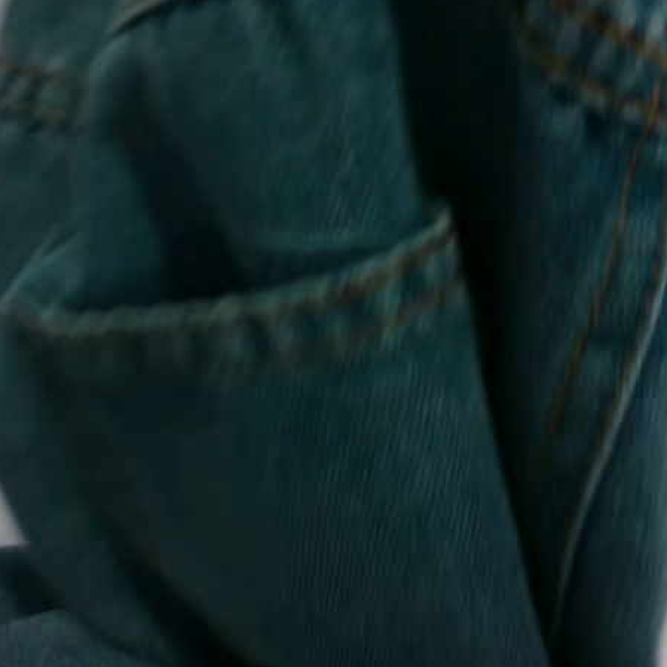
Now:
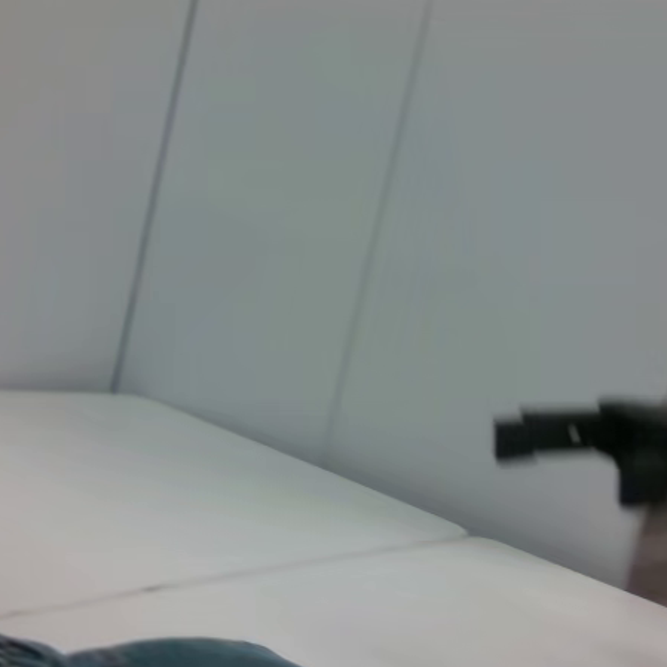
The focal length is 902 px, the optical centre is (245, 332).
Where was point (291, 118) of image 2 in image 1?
out of view
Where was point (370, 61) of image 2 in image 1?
out of view
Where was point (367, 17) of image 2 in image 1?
out of view
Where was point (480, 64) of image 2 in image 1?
out of view
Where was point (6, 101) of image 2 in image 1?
out of view
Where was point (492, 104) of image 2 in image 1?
out of view
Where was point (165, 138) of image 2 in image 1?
out of view
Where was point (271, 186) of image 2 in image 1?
out of view
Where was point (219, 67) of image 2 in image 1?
out of view
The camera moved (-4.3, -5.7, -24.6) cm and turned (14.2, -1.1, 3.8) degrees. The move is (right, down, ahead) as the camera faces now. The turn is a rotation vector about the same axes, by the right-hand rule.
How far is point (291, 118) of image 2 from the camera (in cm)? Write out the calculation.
Same point in image 1: out of view, so can't triangulate
Depth ≈ 121.2 cm
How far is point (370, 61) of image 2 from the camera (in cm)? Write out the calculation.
Same point in image 1: out of view, so can't triangulate
Depth ≈ 114.7 cm
